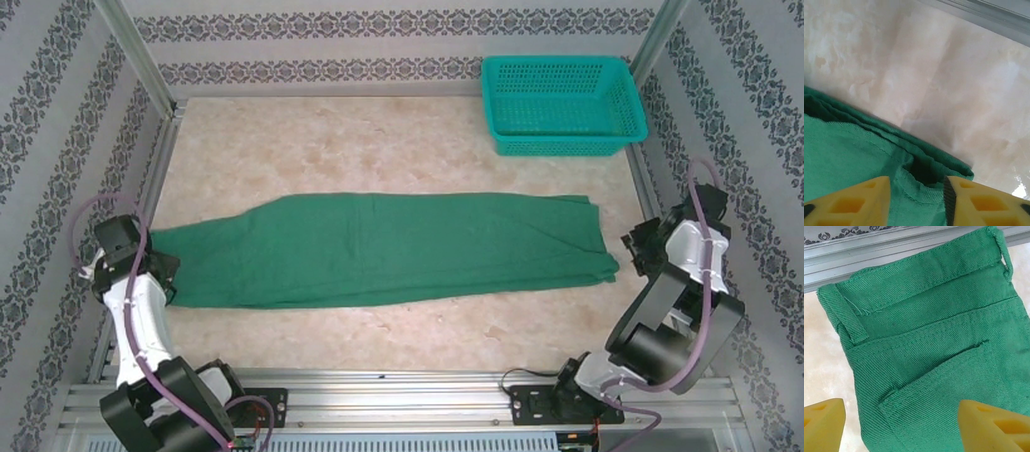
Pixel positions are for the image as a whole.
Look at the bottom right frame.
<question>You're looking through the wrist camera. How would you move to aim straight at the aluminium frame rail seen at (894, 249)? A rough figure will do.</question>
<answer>1 cm to the left and 7 cm up to line up with the aluminium frame rail seen at (894, 249).</answer>
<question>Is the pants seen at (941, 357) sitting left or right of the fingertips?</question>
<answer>I'm going with right.</answer>
